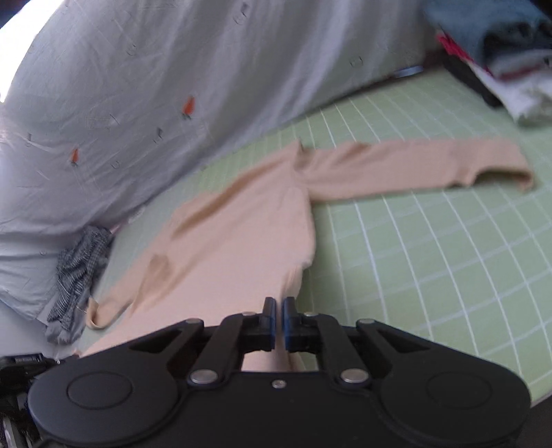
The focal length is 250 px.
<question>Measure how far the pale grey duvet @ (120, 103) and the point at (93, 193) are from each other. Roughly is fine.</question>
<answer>It comes to 36 centimeters.</answer>
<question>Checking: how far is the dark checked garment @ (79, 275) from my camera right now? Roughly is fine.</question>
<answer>About 63 centimeters from the camera.</answer>
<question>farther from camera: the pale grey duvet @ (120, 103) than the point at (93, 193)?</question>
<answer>no</answer>
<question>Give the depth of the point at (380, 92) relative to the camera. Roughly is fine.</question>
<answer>49 centimeters or so.</answer>
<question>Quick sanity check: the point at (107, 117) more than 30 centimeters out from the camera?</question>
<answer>yes</answer>
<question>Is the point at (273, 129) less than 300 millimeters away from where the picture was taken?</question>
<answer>no</answer>
